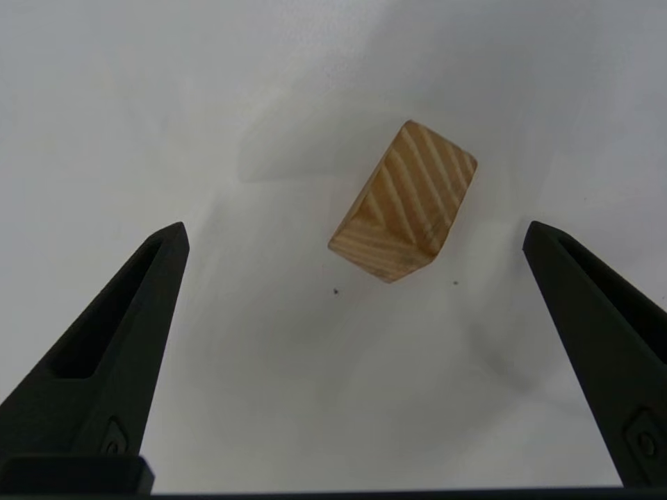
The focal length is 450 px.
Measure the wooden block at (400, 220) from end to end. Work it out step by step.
Actual size ≈ 4.7 cm
Endpoints: (368, 272), (449, 142)
Size in pixels = √((449 − 368)² + (272 − 142)²) = 153 px
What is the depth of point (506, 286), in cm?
14.4
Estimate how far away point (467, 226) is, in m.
0.139
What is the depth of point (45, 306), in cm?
17.6
